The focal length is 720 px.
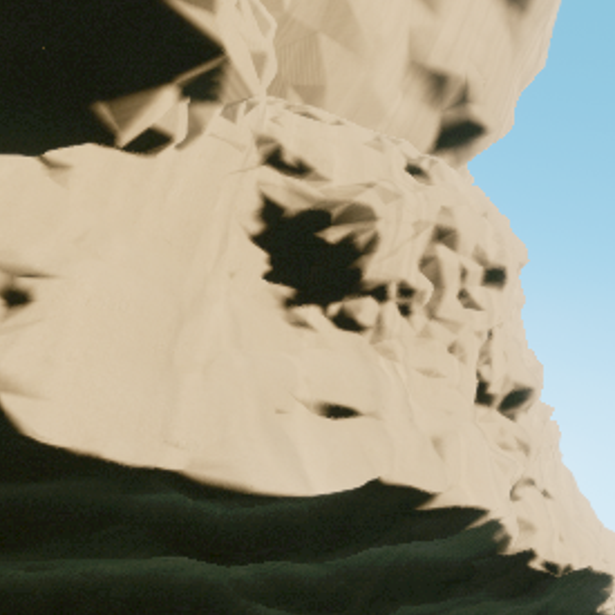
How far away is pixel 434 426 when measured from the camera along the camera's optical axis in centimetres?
1042

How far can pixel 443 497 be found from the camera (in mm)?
9445

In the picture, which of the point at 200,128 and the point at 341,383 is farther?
the point at 200,128

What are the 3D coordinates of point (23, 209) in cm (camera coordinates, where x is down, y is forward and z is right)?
(-125, 938, -335)

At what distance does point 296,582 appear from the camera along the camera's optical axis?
1410 cm

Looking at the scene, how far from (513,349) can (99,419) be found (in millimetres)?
10474

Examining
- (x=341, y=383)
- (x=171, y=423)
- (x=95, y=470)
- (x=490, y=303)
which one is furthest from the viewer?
(x=490, y=303)

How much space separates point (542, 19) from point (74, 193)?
23951 millimetres

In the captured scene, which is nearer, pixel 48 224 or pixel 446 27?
pixel 48 224

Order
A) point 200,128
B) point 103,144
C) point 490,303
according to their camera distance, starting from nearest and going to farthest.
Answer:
1. point 103,144
2. point 200,128
3. point 490,303

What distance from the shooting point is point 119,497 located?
7858 mm

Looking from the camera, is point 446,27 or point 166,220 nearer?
point 166,220

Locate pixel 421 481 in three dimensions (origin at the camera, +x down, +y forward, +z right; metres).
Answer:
(2.10, 8.81, 1.45)

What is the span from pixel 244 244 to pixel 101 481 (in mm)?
6353

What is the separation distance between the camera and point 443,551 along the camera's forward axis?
14.0 meters

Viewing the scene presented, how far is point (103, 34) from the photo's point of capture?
34.9 ft

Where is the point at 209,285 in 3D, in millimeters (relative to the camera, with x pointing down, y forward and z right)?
(-372, 10935, -1349)

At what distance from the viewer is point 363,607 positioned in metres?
14.1

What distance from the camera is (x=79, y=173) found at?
34.8ft

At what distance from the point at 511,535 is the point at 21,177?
34.4 ft

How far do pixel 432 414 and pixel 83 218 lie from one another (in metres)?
5.71

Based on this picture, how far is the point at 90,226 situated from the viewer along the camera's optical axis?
32.3ft

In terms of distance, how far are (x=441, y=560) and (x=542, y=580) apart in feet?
7.61
